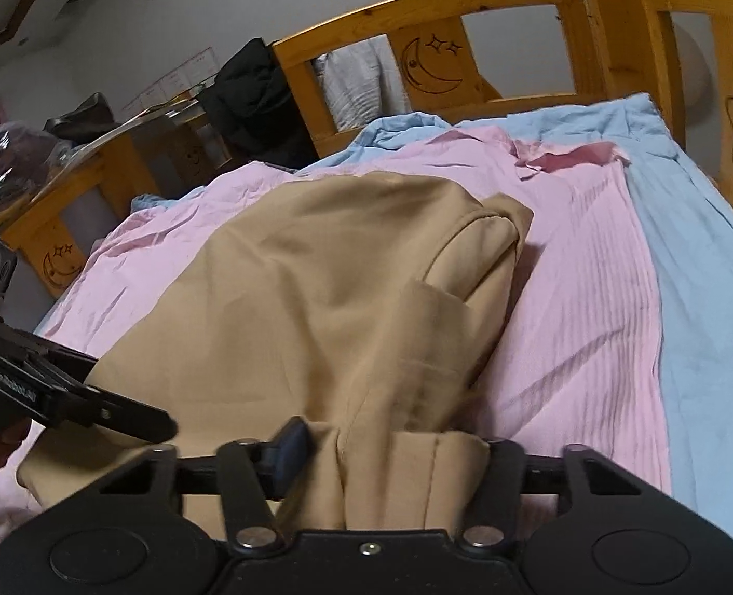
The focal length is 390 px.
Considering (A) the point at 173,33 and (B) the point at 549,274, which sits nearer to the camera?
(B) the point at 549,274

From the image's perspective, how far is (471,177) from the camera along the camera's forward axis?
387 millimetres

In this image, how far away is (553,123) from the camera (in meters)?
0.412

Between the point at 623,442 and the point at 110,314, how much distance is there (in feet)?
1.795

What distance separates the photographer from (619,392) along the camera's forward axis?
149 millimetres

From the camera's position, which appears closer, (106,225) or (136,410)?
(136,410)

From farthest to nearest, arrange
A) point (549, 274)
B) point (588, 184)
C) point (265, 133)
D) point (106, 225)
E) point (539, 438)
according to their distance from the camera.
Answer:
point (265, 133) → point (106, 225) → point (588, 184) → point (549, 274) → point (539, 438)

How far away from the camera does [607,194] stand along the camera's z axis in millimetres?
250

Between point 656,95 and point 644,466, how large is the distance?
49.3 centimetres

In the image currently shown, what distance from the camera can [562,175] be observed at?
335 mm

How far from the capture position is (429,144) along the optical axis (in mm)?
480

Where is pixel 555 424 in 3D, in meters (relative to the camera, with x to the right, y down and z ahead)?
(0.082, 0.053, 0.148)

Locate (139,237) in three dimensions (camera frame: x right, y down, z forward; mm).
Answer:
(-386, -110, 580)

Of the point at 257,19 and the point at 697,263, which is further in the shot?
the point at 257,19

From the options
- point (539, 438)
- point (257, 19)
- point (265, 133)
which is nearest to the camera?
point (539, 438)

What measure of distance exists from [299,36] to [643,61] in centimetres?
50.6

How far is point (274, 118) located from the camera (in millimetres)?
886

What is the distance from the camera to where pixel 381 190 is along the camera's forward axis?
21.1 centimetres

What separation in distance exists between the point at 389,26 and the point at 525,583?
0.622 meters

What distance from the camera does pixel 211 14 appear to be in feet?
6.073

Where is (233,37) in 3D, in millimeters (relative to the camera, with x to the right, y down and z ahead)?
(-827, -1657, 1947)

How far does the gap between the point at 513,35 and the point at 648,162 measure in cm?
168.8

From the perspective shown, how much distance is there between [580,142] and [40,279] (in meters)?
0.958
